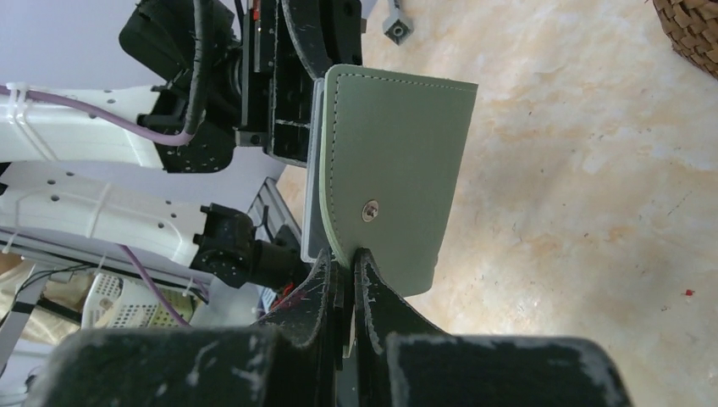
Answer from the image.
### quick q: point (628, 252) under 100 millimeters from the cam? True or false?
false

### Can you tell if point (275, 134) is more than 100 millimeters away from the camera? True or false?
true

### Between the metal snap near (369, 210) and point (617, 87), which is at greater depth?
point (617, 87)

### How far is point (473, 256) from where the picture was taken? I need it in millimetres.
310

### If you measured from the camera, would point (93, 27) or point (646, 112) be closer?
point (646, 112)

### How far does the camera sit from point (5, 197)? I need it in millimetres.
347

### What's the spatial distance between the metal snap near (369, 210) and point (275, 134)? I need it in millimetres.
111

